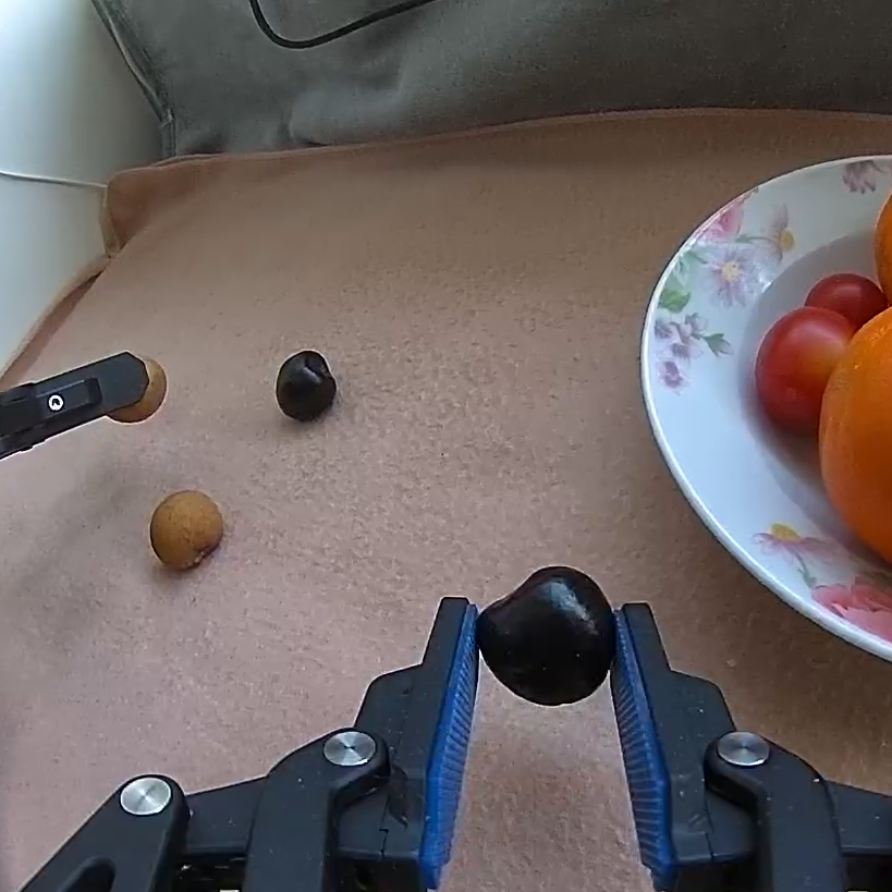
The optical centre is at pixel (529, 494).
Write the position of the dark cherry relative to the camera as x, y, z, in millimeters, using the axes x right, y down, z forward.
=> 2, 31, 110
